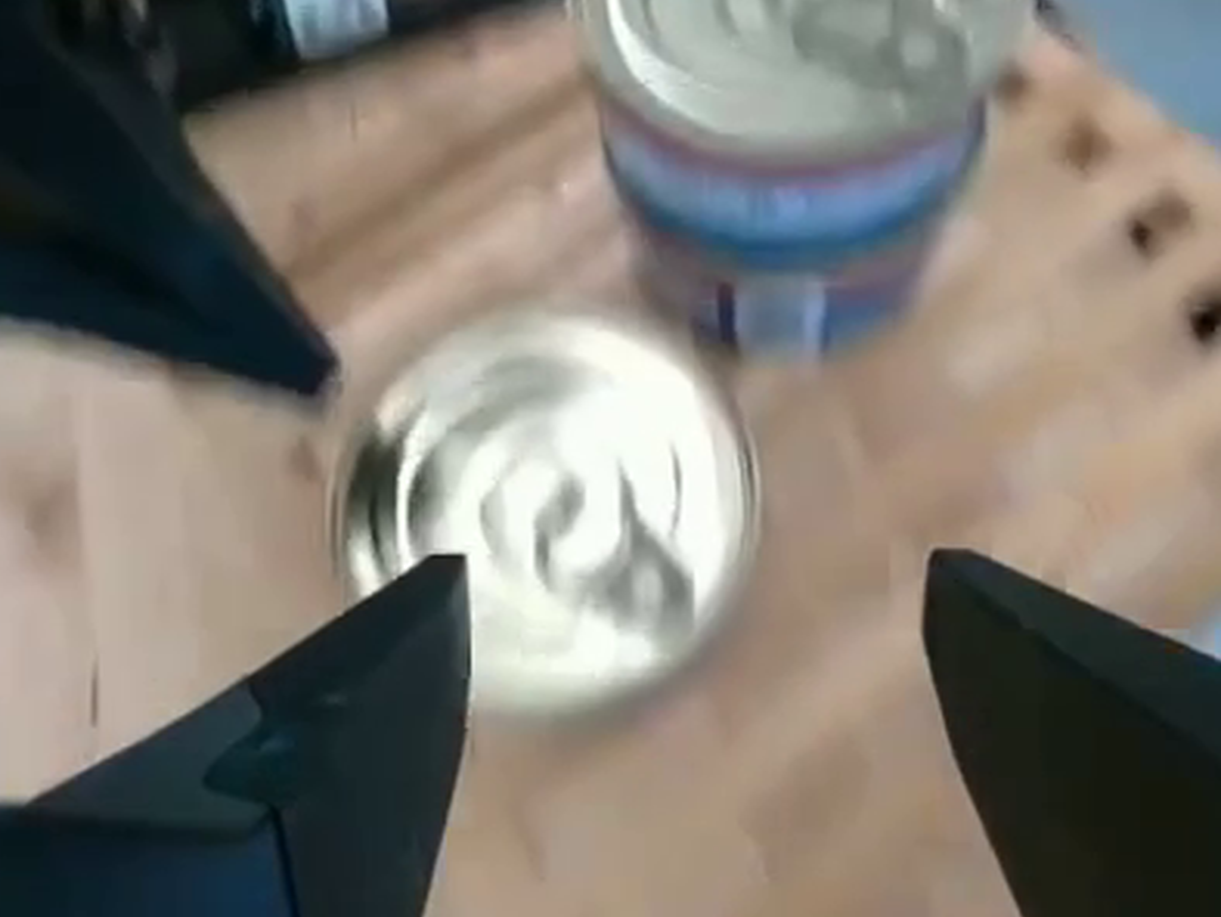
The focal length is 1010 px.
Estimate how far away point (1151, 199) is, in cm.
25.7
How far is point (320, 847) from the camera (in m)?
0.065
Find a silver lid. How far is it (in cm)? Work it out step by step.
Position in the image: (550, 456)
Endpoints: (412, 365), (697, 650)
Span in the image = sqrt((697 - 412)^2 + (650 - 365)^2) = 403 px
Physical span ≈ 8.1 cm
Distance from the camera = focal length * physical span / span in the image = 1010 * 8.1 / 403 = 20.3 cm
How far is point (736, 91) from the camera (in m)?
0.182
